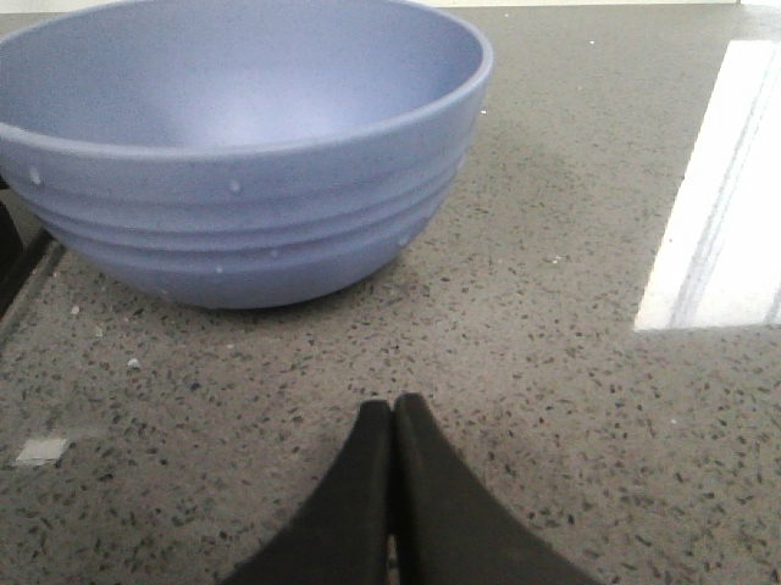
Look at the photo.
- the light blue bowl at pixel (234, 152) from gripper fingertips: 6.7 cm
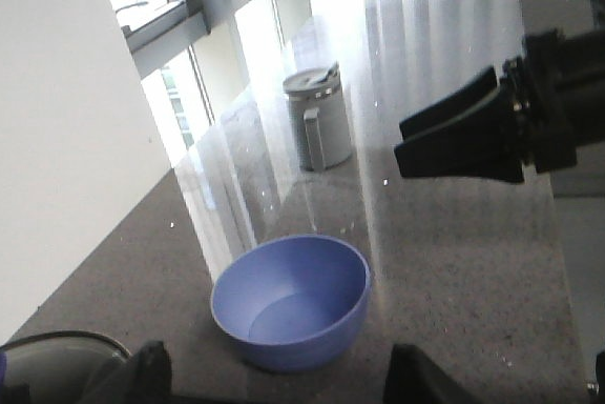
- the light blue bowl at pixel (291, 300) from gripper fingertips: 41.4 cm
